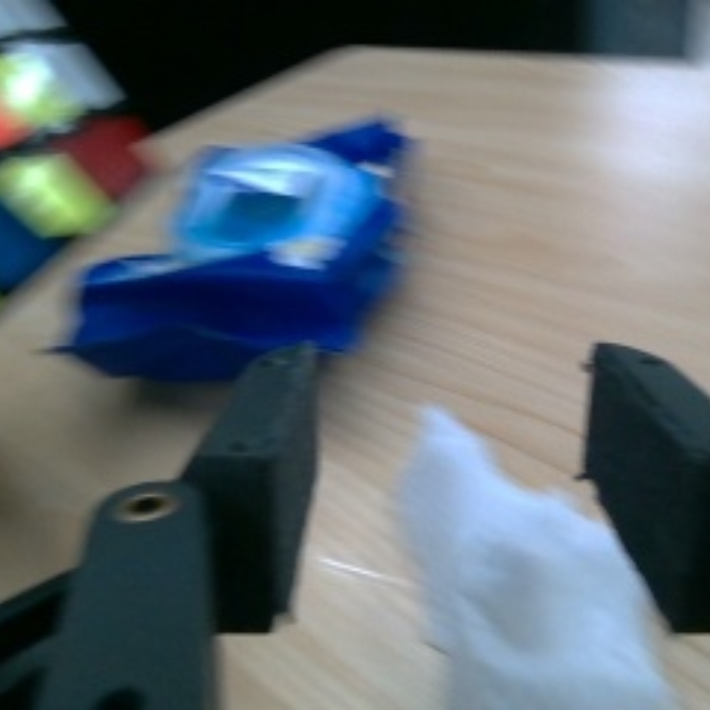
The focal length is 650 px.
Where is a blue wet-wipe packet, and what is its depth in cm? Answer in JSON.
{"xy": [270, 279], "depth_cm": 21.6}
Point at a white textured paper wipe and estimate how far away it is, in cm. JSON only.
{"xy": [533, 593], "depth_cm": 16.4}
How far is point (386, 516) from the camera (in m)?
0.197
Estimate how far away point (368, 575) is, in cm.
18.2
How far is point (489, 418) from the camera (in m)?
0.221
